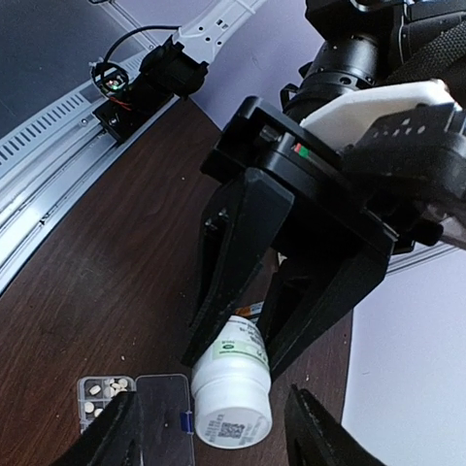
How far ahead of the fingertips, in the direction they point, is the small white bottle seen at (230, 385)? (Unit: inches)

Ignoring sideways offset, the small white bottle seen at (230, 385) is ahead of the fingertips along the approach axis by 0.3 in.

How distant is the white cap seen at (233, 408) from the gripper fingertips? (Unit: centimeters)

The Euclidean distance from the gripper fingertips to the white cap seen at (233, 408) is 0.6 cm.

